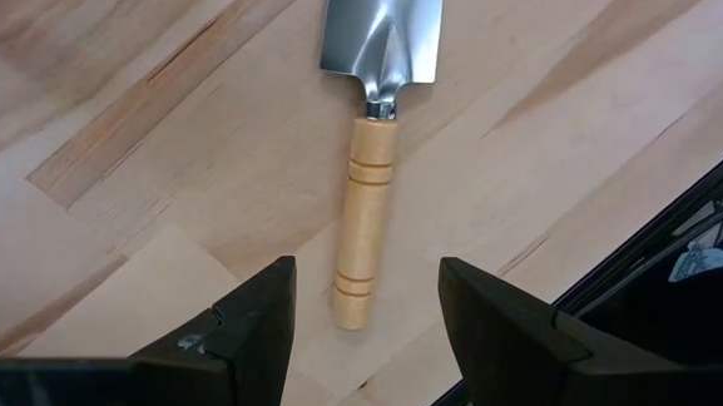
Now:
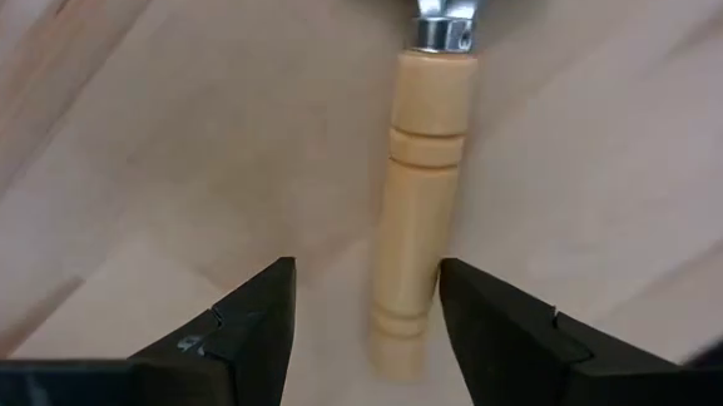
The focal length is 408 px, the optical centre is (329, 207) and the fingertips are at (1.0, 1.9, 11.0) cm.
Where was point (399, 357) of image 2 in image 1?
[354, 311]
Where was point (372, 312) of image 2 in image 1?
[334, 276]
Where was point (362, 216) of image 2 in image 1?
[328, 211]
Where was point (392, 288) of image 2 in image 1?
[350, 262]
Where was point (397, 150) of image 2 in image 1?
[354, 173]
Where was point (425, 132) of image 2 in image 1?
[371, 163]
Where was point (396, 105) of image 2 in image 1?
[353, 148]
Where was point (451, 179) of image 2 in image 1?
[383, 190]
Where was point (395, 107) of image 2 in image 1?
[352, 149]
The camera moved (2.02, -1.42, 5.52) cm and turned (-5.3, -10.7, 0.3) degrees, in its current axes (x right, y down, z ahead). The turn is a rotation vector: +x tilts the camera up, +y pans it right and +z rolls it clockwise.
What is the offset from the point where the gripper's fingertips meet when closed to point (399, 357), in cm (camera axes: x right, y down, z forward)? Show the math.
In image 1: (354, 311)
Lens distortion: small
With the camera's turn undone = (354, 311) rotated by (5.3, 10.7, -0.3) degrees = (432, 274)
Shift in y = 274 - 357 = -83 px
Pixels from centre = 274 - 207 = 67 px
Depth = (focal length * move down - pixels from centre * move ahead) / shift = (408 * (-1.42) - 67 * 5.52) / (-83) = (-579.36 - 369.84) / (-83) = -949.2 / (-83) = 11.4 cm
Right of the camera = (x - centre x) * depth / focal length = (399 - 329) * 11.4 / 408 = 2.0 cm
Down from the camera = (y - centre y) * depth / focal length = (357 - 207) * 11.4 / 408 = 4.2 cm
From the fingertips = (right, down, depth) - fingertips = (2.0, 4.2, 11.4) - (1.0, 1.9, 11.0) = (1.0, 2.3, 0.4) cm
Between the fingers? no
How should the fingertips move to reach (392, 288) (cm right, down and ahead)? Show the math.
In image 1: (350, 262)
Lens distortion: small
With the camera's turn undone = (350, 262) rotated by (5.3, 10.7, -0.3) degrees = (428, 224)
Shift in y = 224 - 288 = -64 px
Pixels from centre = 224 - 207 = 17 px
Depth = (focal length * move down - pixels from centre * move ahead) / shift = (408 * (-1.42) - 17 * 5.52) / (-64) = (-579.36 - 93.84) / (-64) = -673.2 / (-64) = 10.5 cm
Right of the camera = (x - centre x) * depth / focal length = (392 - 329) * 10.5 / 408 = 1.6 cm
Down from the camera = (y - centre y) * depth / focal length = (288 - 207) * 10.5 / 408 = 2.1 cm
From the fingertips = (right, down, depth) - fingertips = (1.6, 2.1, 10.5) - (1.0, 1.9, 11.0) = (0.6, 0.2, -0.5) cm
Between the fingers? yes
